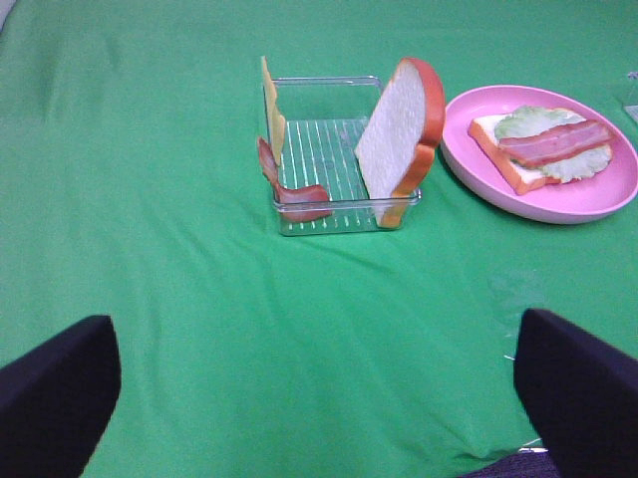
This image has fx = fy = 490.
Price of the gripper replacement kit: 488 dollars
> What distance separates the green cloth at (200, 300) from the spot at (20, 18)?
52.5 cm
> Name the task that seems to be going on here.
Making a sandwich
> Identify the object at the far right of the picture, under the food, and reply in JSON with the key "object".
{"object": "pink plate"}
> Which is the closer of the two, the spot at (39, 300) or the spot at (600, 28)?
the spot at (39, 300)
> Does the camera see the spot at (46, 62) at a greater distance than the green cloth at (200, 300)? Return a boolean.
true
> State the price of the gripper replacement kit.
488 dollars
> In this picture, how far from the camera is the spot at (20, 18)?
67.2 cm
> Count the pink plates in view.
One
